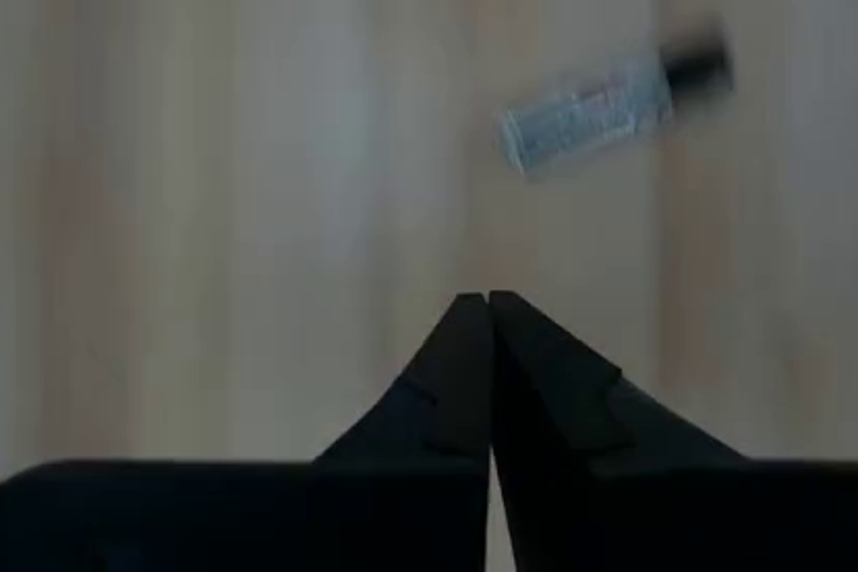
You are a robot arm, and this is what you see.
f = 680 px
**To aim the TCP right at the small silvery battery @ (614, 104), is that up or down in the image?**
Up.

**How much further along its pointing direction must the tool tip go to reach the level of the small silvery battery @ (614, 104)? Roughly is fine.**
29 millimetres.

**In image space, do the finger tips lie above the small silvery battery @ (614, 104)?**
No.

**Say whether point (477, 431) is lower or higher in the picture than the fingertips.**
Lower.

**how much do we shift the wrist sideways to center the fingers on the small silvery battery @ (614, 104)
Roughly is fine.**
27 millimetres right.

